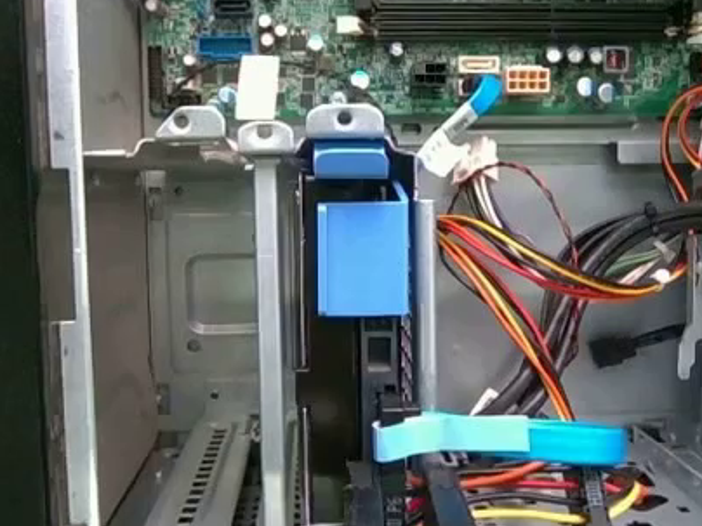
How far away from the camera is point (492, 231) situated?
0.277 metres

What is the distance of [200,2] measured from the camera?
0.930ft

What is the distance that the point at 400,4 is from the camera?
0.284m

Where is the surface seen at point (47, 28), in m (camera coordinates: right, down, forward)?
(-0.062, -0.048, 0.138)

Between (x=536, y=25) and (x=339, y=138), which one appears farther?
(x=536, y=25)

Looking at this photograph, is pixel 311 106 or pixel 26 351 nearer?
pixel 26 351

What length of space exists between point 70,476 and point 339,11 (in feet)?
0.697

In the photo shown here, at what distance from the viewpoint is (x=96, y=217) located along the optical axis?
0.235 meters

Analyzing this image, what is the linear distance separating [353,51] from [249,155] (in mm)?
150

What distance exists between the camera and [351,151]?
0.148 metres

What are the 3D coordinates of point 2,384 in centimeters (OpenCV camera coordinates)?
(-7.1, 2.5, 14.0)

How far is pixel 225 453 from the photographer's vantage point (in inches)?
10.78

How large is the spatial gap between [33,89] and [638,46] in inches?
10.08

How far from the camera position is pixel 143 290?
0.295m

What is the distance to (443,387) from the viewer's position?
324 mm

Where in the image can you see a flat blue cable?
(496,440)

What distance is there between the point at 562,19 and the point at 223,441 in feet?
0.748

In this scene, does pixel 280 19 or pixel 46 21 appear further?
pixel 280 19
